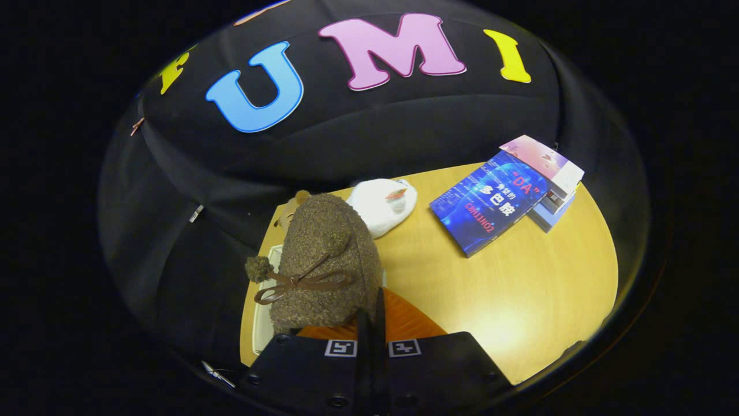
**Can you see the blue book?**
Yes

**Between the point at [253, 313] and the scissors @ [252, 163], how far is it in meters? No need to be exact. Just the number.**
Not in view

**Find a yellow wooden table. Give the pixel, then the depth in meters.**
[519, 289], 0.27m

**what is distance of the point at [324, 291] to the camera
Measure in meters. No need to be exact. Just the number.**
0.11

